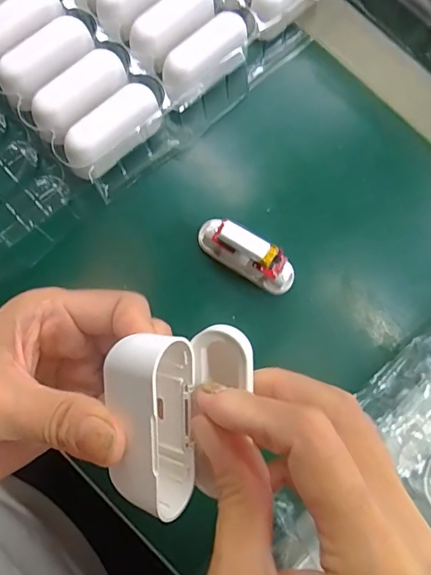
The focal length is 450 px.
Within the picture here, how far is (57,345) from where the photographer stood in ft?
0.65

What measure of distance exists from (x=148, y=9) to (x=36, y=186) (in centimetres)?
12.8

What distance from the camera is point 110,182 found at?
27.9 cm

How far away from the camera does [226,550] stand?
0.14 m

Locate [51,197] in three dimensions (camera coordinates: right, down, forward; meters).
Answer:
(-0.098, -0.054, 0.274)

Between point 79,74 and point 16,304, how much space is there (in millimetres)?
151

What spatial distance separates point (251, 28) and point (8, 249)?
199mm

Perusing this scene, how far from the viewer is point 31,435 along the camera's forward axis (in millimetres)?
163

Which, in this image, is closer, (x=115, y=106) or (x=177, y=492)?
(x=177, y=492)

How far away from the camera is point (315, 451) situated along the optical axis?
13.0cm

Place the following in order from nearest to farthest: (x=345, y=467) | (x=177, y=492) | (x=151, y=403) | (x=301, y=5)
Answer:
(x=345, y=467)
(x=151, y=403)
(x=177, y=492)
(x=301, y=5)

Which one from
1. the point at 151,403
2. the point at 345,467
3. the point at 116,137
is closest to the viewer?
the point at 345,467

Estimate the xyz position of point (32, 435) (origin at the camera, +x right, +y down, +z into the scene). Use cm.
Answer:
(-6.5, 5.2, 16.3)

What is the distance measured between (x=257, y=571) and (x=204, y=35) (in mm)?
274

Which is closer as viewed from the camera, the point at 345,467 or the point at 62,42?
the point at 345,467

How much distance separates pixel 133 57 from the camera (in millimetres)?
272

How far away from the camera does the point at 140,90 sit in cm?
26.4

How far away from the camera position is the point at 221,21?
0.898 feet

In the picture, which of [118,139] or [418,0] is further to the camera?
[418,0]

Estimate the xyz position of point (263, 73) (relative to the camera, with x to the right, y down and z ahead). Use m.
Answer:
(0.032, -0.143, 0.301)

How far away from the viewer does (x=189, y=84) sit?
271 millimetres

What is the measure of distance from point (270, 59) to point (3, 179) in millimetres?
188
